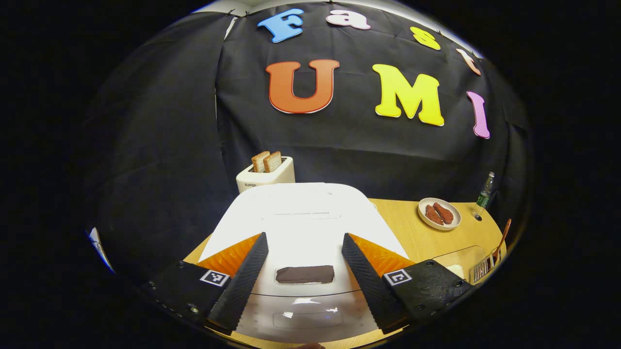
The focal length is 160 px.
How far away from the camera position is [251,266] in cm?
9.2

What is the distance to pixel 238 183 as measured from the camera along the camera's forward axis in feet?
1.23

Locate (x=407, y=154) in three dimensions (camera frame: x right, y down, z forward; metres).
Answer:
(0.423, -0.108, 0.582)

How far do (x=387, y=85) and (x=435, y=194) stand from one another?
64.5 cm

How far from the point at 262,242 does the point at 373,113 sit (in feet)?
2.12

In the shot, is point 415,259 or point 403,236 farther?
point 403,236

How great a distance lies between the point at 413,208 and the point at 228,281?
0.60m

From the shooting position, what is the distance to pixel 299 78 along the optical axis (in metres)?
0.56

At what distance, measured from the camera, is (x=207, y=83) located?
19.47 inches

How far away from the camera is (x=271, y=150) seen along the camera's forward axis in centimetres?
69.3

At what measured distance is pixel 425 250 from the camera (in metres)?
0.28

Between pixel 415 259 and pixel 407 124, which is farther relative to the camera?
pixel 407 124

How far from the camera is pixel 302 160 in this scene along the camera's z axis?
0.69 meters

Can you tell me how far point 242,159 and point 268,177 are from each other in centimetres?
42.9

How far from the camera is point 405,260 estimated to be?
82 millimetres

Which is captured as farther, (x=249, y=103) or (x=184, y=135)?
(x=249, y=103)

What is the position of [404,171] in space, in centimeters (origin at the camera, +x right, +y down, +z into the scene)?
(42.4, -2.4, 61.0)
